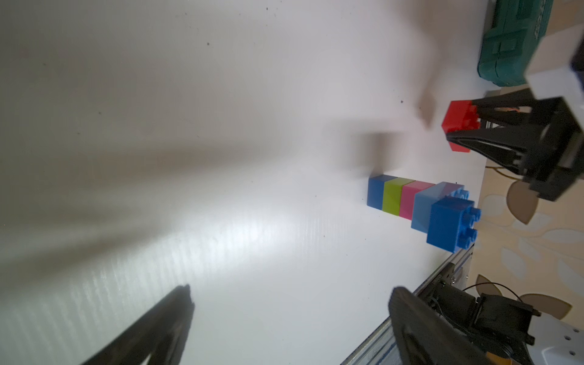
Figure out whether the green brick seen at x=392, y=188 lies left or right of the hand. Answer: That's right.
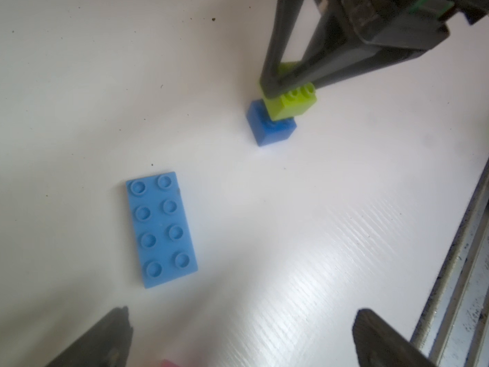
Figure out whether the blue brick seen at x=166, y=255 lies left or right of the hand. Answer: That's left.
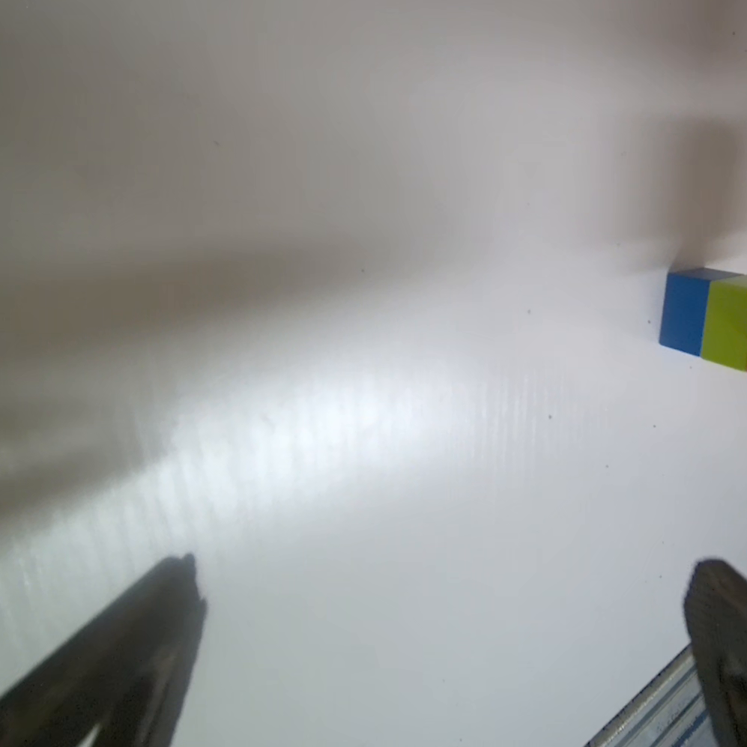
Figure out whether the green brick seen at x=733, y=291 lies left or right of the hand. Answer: That's right.
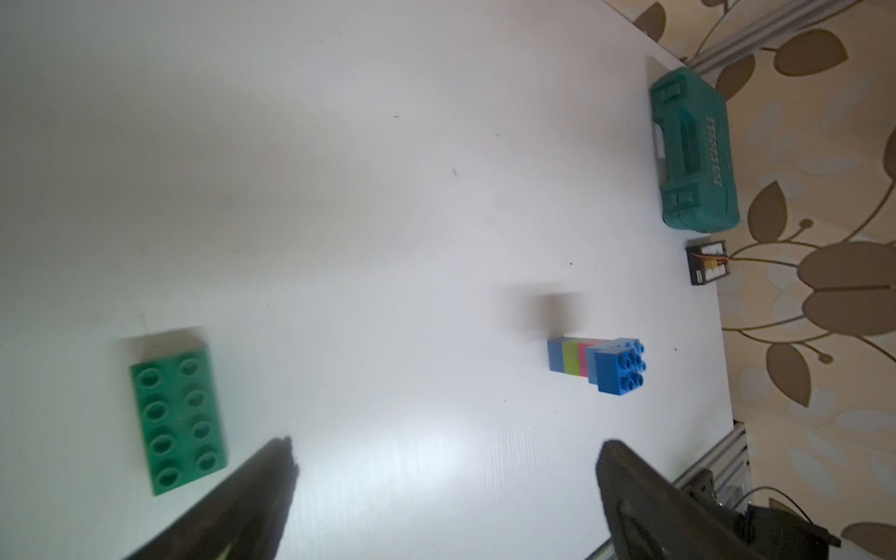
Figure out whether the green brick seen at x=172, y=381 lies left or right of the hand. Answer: That's left.
